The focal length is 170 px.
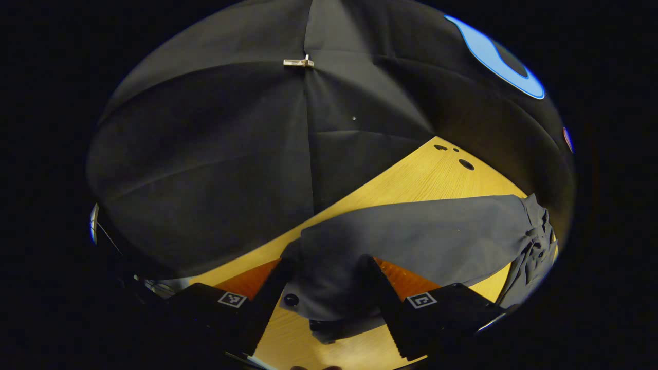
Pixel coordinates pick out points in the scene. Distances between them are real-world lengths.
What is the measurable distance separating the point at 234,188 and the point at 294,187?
0.228 meters

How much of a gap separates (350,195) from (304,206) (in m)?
0.469

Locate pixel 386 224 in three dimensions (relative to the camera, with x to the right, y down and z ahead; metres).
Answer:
(0.070, 0.049, 0.186)

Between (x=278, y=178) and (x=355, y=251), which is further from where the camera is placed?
(x=278, y=178)

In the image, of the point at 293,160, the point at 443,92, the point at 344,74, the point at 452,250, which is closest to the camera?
the point at 452,250

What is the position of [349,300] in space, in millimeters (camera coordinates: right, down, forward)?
(19, 116, 116)

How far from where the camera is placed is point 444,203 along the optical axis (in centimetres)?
21.2

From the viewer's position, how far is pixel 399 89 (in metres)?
0.408

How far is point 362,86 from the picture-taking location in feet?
1.385

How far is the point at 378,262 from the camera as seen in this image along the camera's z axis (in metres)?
0.134

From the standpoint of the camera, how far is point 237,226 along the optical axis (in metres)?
0.580

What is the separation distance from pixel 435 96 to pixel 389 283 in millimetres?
556

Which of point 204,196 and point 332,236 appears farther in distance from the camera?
point 204,196

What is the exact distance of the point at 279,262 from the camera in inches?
5.19

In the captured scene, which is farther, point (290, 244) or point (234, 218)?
point (234, 218)

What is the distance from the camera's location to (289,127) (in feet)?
1.561

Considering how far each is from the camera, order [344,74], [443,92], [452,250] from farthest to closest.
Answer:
1. [344,74]
2. [443,92]
3. [452,250]

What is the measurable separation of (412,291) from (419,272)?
0.236 feet

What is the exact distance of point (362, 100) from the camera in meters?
0.458

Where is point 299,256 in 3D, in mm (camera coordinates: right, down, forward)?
(-30, 80, 155)

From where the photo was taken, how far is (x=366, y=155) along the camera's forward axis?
59.3cm

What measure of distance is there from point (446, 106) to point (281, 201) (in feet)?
2.316

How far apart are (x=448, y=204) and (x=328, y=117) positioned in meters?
0.455
